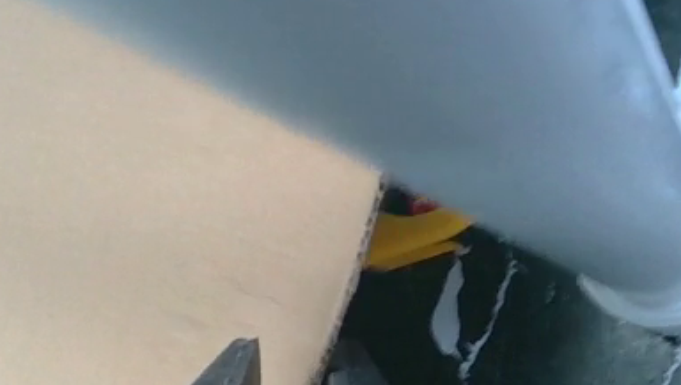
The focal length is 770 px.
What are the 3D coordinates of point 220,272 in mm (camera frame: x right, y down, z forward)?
(-31, 21, 200)

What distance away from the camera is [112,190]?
0.22 metres

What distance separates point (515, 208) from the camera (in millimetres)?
77

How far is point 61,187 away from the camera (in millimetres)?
232

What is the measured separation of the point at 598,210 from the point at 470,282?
140 millimetres

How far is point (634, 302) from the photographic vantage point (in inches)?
5.81

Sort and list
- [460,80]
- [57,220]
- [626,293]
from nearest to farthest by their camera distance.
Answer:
[460,80], [626,293], [57,220]

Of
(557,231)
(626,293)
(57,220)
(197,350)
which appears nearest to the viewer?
(557,231)

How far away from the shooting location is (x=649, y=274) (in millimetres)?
125

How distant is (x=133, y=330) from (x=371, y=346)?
71 mm

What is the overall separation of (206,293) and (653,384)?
11.7cm

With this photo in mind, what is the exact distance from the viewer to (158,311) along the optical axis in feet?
0.68

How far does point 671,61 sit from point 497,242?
6.6 cm

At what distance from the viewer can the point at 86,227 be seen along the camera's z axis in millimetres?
224

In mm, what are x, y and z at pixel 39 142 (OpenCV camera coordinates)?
(-93, -15, 239)

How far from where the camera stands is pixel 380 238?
218 mm

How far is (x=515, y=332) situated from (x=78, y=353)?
123 mm

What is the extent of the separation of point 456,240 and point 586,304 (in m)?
0.04

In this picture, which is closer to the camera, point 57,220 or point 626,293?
point 626,293

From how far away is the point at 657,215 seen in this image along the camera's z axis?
97 mm

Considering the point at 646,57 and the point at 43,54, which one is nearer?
the point at 646,57

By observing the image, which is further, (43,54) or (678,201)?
(43,54)

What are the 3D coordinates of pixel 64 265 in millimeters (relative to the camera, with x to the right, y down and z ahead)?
(-81, 22, 224)
